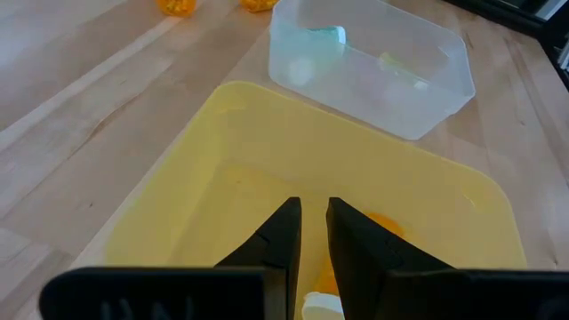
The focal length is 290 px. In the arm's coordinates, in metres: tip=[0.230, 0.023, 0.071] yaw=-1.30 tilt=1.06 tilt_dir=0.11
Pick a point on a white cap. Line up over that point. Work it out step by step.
White cap: at (323, 303)
Spot straight below the gripper: (264, 282)
Error right in the image ≈ 0.030 m
Error up in the image ≈ -0.014 m
Image right, in the arm's axes = (cos(yaw), sin(yaw)) = (cos(-1.30), sin(-1.30)) = (0.267, -0.964)
Image up, in the arm's axes = (-sin(yaw), cos(yaw)) = (0.964, 0.267)
Move = error right × image right + error up × image up = 0.030 × (0.267, -0.964) + (-0.014) × (0.964, 0.267) = (-0.005, -0.033) m
Target = tip + move = (0.230, 0.023) + (-0.005, -0.033) = (0.225, -0.010) m
Length of the move = √((-0.005)² + (-0.033)²) = 0.033 m
Already lined up (within 0.02 m)? 0.033 ≥ 0.02, so no
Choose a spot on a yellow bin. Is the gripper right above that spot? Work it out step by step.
Yellow bin: at (263, 149)
Spot straight below the gripper: (264, 282)
Error right in the image ≈ -0.010 m
Error up in the image ≈ 0.088 m
Image right, in the arm's axes = (cos(yaw), sin(yaw)) = (cos(-1.30), sin(-1.30)) = (0.267, -0.964)
Image up, in the arm's axes = (-sin(yaw), cos(yaw)) = (0.964, 0.267)
Move = error right × image right + error up × image up = -0.010 × (0.267, -0.964) + 0.088 × (0.964, 0.267) = (0.082, 0.033) m
Target = tip + move = (0.230, 0.023) + (0.082, 0.033) = (0.312, 0.056) m
Length of the move = √(0.082² + 0.033²) = 0.088 m
Lined up (within 0.02 m)? 0.088 ≥ 0.02, so no
